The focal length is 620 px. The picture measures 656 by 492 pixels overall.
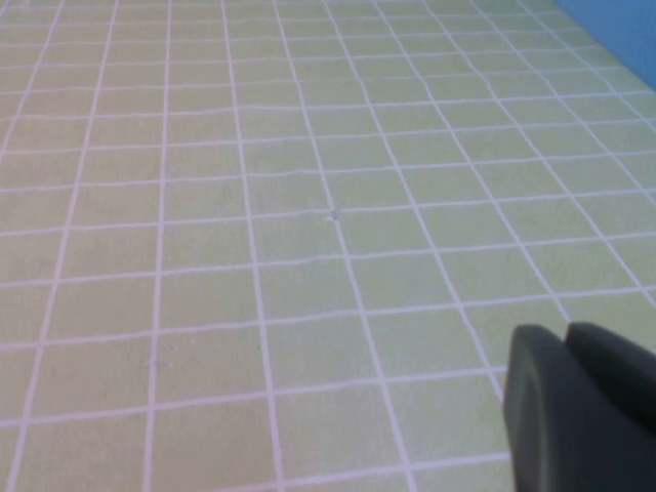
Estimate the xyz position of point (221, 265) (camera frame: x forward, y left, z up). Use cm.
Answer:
(32.8, 5.5, -0.3)

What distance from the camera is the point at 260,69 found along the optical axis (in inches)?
19.52

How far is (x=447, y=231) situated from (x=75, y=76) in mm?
312

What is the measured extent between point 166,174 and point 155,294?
0.104 m

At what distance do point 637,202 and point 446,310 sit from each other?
16.0cm

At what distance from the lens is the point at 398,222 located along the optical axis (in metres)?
0.360

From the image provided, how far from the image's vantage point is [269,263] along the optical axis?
0.330 metres

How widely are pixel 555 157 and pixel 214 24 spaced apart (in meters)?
0.321

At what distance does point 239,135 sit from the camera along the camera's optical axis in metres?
0.423

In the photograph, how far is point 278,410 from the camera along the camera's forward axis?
263 mm

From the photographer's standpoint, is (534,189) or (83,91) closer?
(534,189)

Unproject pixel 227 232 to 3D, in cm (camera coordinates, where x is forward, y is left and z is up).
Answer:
(34.8, 5.5, 1.5)

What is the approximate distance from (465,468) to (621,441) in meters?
0.180

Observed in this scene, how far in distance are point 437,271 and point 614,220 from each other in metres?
0.119

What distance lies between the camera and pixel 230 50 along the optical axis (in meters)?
0.519

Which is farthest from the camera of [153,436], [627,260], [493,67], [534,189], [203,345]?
[493,67]

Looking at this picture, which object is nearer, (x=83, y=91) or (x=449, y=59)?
(x=83, y=91)

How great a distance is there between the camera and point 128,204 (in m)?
0.364

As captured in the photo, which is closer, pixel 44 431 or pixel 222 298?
pixel 44 431

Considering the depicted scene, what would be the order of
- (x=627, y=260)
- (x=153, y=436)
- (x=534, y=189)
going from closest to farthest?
1. (x=153, y=436)
2. (x=627, y=260)
3. (x=534, y=189)

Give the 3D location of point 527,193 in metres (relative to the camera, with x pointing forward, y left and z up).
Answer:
(0.385, -0.124, 0.041)

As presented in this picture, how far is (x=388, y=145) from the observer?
42.1 centimetres

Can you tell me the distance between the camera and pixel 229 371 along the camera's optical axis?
27.7 centimetres
